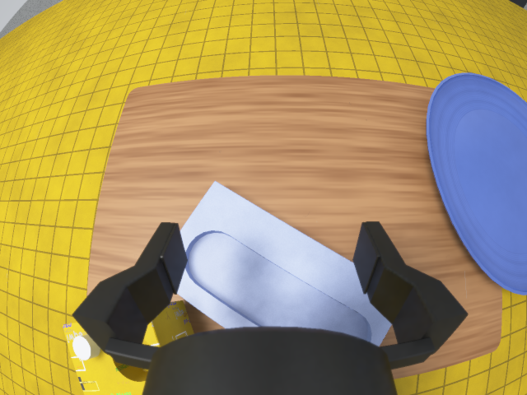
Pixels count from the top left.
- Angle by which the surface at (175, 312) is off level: 90°
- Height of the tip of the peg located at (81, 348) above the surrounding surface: 10 millimeters
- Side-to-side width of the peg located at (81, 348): 16 millimeters
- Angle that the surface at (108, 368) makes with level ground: 0°
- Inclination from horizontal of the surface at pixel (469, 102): 14°
